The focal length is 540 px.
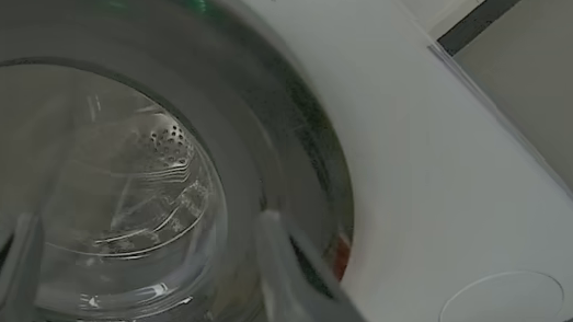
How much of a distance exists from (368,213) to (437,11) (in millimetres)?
658

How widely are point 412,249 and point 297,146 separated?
0.189m

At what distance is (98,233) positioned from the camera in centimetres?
54.7

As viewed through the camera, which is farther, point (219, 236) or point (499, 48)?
point (499, 48)

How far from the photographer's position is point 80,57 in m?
0.379

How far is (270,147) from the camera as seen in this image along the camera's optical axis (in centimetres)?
41.4

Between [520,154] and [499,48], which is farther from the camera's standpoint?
[499,48]

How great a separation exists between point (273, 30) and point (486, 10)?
761 millimetres

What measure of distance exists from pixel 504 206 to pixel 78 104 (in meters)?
0.378

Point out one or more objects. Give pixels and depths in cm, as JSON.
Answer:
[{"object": "washing machine", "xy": [430, 172], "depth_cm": 49.2}]

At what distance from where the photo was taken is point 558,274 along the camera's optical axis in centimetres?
57.4

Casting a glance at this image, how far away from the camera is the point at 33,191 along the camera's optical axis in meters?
0.506

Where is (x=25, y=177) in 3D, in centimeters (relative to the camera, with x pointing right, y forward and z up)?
(-25.6, 49.5, -1.5)

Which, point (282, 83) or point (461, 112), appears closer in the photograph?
point (282, 83)

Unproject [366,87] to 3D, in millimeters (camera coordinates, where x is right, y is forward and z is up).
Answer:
(56, 442, 55)

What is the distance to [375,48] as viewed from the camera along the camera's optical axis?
0.427 metres

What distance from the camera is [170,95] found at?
1.302ft

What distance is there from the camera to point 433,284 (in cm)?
56.5
